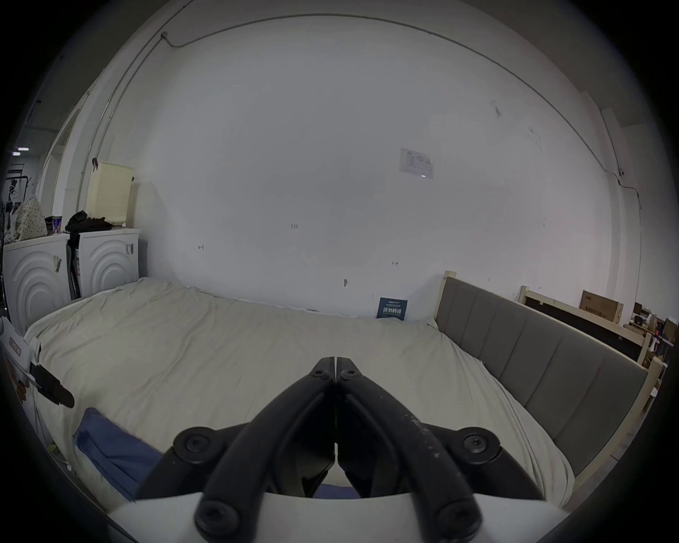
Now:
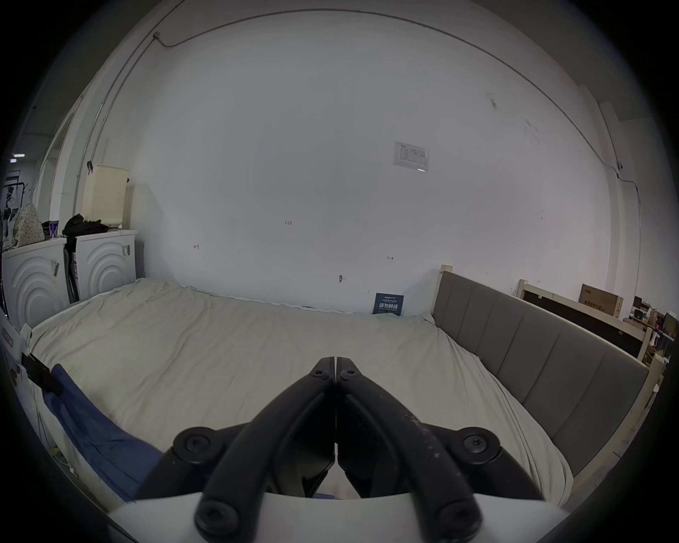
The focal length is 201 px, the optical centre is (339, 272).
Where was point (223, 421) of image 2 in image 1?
[228, 422]
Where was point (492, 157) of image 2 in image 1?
[496, 164]
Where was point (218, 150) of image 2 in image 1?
[225, 151]
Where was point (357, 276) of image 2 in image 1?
[361, 281]
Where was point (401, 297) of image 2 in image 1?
[405, 302]
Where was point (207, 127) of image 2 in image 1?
[214, 128]
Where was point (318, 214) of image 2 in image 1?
[324, 218]
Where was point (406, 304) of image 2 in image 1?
[409, 309]
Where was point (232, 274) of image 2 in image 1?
[237, 276]
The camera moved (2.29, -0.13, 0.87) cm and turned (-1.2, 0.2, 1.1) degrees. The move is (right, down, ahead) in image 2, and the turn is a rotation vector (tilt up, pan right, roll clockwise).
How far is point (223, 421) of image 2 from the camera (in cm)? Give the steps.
Same point in image 1: (228, 422)
Lens distortion: too large to triangulate
Estimated depth ≈ 31.6 cm
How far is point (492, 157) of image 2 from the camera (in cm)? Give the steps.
Same point in image 1: (496, 164)
Lens distortion: too large to triangulate
Estimated depth ≈ 101.3 cm
